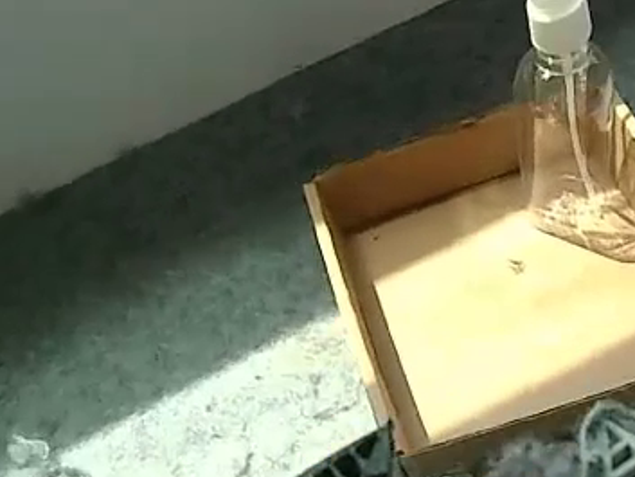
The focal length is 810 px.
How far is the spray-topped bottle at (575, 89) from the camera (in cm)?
33.4
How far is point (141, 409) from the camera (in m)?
0.381
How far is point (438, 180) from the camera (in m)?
0.405
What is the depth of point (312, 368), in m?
0.378
